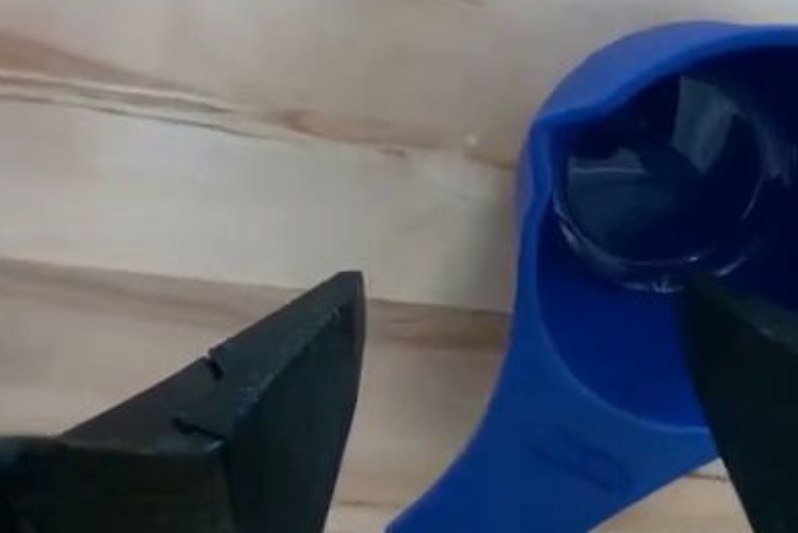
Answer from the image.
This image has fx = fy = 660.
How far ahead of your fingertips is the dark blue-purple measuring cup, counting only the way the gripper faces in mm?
46
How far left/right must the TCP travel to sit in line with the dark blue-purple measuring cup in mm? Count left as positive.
-51
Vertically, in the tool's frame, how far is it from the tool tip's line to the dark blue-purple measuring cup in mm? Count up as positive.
11
